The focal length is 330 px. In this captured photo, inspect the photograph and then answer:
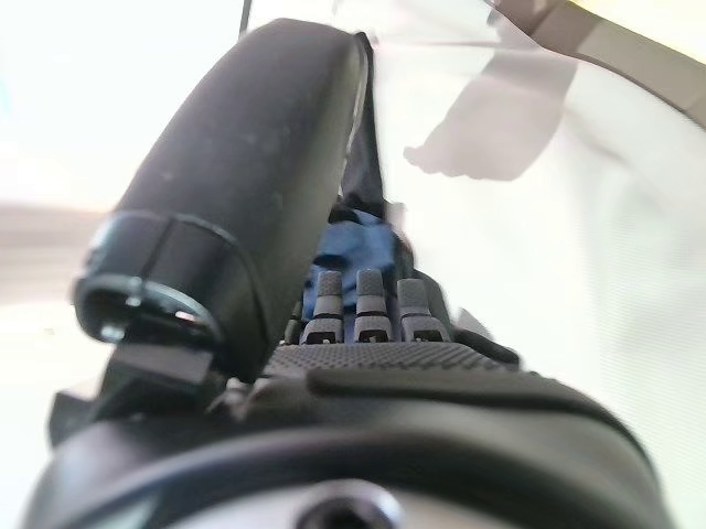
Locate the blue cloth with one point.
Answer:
(351, 246)

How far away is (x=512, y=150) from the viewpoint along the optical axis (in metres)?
0.346

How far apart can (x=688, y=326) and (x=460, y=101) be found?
30.4 cm

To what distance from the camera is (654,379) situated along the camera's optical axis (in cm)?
23.1

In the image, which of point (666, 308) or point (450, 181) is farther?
point (450, 181)

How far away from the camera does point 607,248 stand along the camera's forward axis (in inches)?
10.74

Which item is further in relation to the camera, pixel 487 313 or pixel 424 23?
pixel 424 23

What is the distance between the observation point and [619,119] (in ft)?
1.079

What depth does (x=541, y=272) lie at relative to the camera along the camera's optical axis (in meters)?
0.295

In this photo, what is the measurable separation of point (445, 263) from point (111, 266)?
34.3cm

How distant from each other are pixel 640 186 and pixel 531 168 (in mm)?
86

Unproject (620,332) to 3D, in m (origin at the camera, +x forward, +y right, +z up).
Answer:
(0.250, 0.222, -0.052)

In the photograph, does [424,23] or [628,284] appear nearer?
[628,284]

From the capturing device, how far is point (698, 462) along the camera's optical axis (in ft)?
0.672

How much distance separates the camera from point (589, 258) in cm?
27.7

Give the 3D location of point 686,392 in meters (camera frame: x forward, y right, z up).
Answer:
(0.219, 0.242, -0.087)

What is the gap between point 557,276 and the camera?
28.6 centimetres

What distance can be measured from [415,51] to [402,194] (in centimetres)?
21.2
